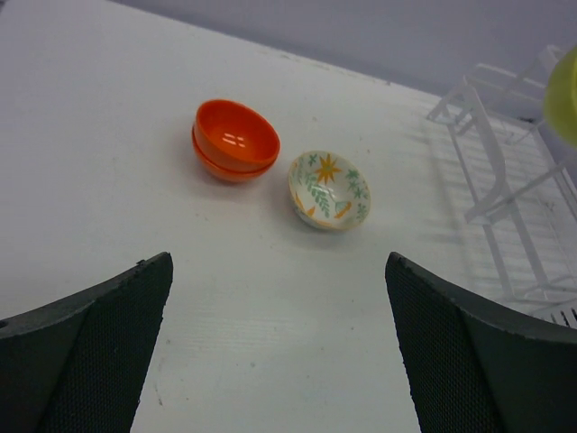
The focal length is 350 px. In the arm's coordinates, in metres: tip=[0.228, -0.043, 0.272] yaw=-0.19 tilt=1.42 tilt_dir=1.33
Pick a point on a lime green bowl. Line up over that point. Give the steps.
Lime green bowl: pixel (560, 104)
Spot straight below the gripper: (195, 373)
Gap right in the picture ≈ 0.237 m
Gap up in the picture ≈ 0.179 m
Picture right, in the arm's axes = (cos(yaw), sin(yaw)) = (cos(-0.19), sin(-0.19)) = (0.982, -0.189)
Picture up, in the arm's axes = (-sin(yaw), cos(yaw)) = (0.189, 0.982)
Move = gap right × picture right + gap up × picture up = 0.237 × (0.982, -0.189) + 0.179 × (0.189, 0.982) = (0.267, 0.131) m
Target = tip + move = (0.228, -0.043) + (0.267, 0.131) = (0.495, 0.088) m
Length of the move = √(0.267² + 0.131²) = 0.297 m
Lined up already (within 0.02 m)? 0.297 ≥ 0.02, so no
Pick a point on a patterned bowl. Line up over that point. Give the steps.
Patterned bowl: pixel (329, 189)
Spot straight below the gripper: (195, 373)
Gap right in the picture ≈ 0.154 m
Gap up in the picture ≈ 0.257 m
Picture right, in the arm's axes = (cos(yaw), sin(yaw)) = (cos(-0.19), sin(-0.19)) = (0.982, -0.189)
Picture up, in the arm's axes = (-sin(yaw), cos(yaw)) = (0.189, 0.982)
Move = gap right × picture right + gap up × picture up = 0.154 × (0.982, -0.189) + 0.257 × (0.189, 0.982) = (0.200, 0.223) m
Target = tip + move = (0.228, -0.043) + (0.200, 0.223) = (0.428, 0.180) m
Length of the move = √(0.200² + 0.223²) = 0.300 m
Lined up already (within 0.02 m)? 0.300 ≥ 0.02, so no
